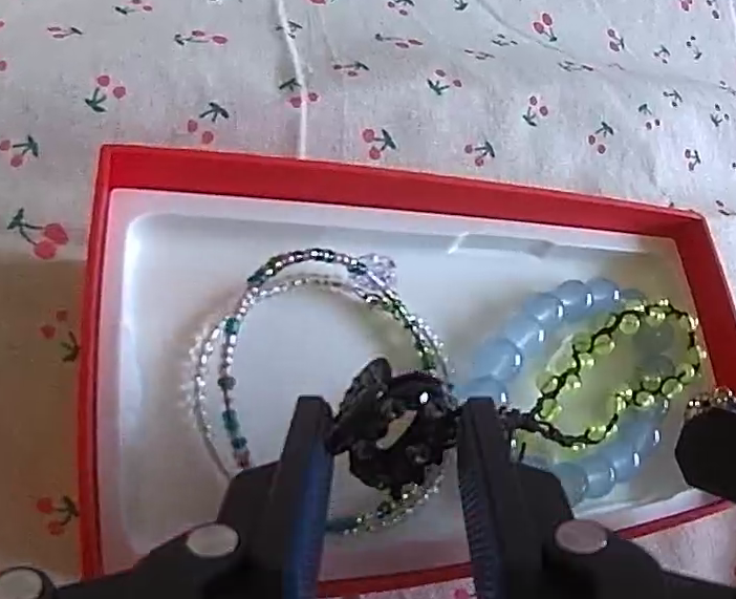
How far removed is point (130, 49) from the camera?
185 millimetres

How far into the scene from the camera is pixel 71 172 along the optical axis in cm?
17.4

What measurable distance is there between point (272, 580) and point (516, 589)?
0.101 feet

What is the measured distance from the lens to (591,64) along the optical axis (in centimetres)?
26.4

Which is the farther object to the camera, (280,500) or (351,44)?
(351,44)

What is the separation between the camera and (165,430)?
0.13 m

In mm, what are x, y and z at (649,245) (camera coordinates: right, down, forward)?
(89, -16, 191)

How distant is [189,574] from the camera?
0.07 metres

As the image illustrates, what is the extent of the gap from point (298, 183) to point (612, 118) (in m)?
0.16

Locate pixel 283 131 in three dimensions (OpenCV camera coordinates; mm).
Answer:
(-27, -52, 196)

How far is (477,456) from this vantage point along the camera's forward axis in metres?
0.10

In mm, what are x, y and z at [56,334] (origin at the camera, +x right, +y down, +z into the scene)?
(-84, 10, 160)

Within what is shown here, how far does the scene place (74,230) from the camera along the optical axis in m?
0.17

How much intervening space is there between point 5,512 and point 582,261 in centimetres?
17.0

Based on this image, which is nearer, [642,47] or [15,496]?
[15,496]

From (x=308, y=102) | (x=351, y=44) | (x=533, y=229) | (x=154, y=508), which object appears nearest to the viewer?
(x=154, y=508)

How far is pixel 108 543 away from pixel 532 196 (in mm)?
131

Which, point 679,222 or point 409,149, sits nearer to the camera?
point 679,222

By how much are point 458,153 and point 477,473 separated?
0.15 m

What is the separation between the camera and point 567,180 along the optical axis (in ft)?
0.79

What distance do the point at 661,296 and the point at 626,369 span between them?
32 millimetres

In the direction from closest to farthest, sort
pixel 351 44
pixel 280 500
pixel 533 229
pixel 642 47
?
pixel 280 500
pixel 533 229
pixel 351 44
pixel 642 47

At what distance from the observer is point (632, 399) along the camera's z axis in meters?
0.17
